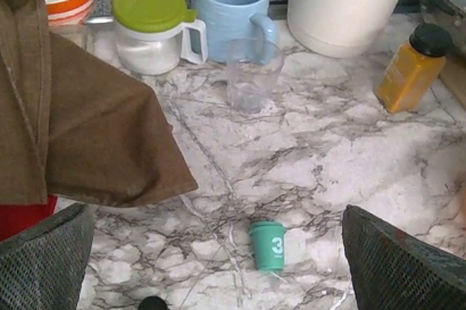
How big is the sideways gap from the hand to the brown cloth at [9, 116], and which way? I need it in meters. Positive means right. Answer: -0.188
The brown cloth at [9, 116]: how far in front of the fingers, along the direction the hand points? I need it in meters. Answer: 0.211
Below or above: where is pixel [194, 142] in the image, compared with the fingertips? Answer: above
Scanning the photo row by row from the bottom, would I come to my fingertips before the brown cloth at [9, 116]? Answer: yes
